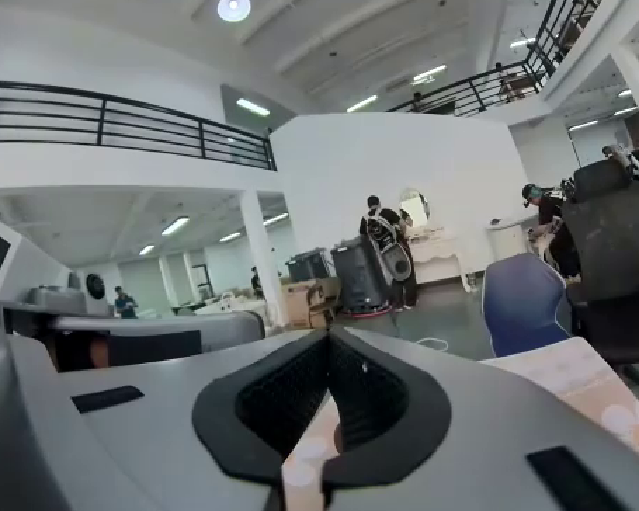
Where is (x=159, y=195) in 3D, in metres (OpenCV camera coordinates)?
(-2.427, -0.830, 2.676)

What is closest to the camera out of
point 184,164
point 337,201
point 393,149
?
point 184,164

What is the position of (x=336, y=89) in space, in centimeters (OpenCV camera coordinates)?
(52.4, -532.7, 553.9)

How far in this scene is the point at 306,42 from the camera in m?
3.656

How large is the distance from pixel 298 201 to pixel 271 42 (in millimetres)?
4083

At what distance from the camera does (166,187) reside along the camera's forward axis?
2099 millimetres

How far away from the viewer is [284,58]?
13.160 ft

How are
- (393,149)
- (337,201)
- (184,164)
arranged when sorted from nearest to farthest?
1. (184,164)
2. (393,149)
3. (337,201)

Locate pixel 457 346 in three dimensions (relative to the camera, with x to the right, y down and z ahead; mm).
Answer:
(1144, 796, 1560)

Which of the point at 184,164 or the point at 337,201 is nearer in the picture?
the point at 184,164

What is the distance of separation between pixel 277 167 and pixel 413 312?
335.0cm

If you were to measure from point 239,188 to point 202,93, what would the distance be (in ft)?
6.596

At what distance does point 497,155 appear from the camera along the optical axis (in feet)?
6.906

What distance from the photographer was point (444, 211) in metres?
2.611

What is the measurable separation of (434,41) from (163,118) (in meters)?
7.165

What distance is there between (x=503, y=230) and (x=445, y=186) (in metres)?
0.973

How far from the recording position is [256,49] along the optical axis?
3.556m

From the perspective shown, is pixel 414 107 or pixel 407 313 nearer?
pixel 407 313

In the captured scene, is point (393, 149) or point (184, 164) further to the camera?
point (393, 149)

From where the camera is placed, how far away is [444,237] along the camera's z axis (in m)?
2.519

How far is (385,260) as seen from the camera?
258.8cm

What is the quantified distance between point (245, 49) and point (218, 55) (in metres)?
0.982

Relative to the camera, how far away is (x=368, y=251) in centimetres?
267.5
